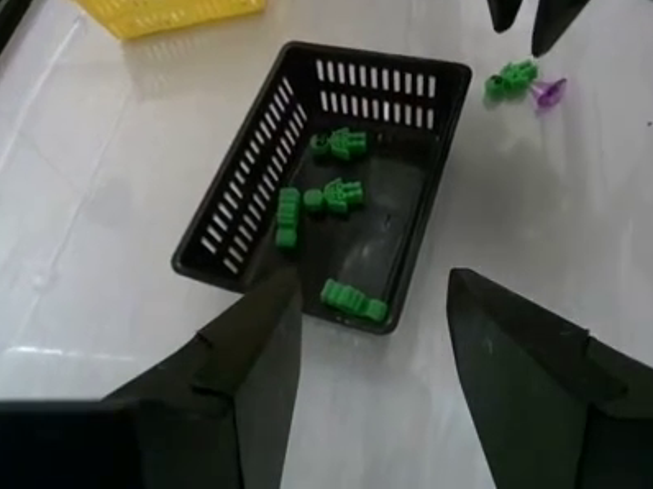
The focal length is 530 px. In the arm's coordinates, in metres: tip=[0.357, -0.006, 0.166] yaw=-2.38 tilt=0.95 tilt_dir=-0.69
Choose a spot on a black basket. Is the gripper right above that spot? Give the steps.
Black basket: at (250, 186)
Spot straight below the gripper: (407, 437)
Gap right in the image ~ -0.076 m
Gap up in the image ~ 0.126 m
Image right, in the arm's axes = (cos(yaw), sin(yaw)) = (cos(-2.38), sin(-2.38)) = (-0.724, -0.690)
Image up, in the arm's axes = (-sin(yaw), cos(yaw)) = (0.690, -0.724)
Move = gap right * image right + gap up * image up = -0.076 * (-0.724, -0.690) + 0.126 * (0.690, -0.724) = (0.142, -0.039) m
Goal = tip + move = (0.357, -0.006) + (0.142, -0.039) = (0.499, -0.045) m
Length of the move = sqrt(0.142**2 + (-0.039)**2) = 0.147 m
Lined up (within 0.02 m)? 0.147 >= 0.02, so no
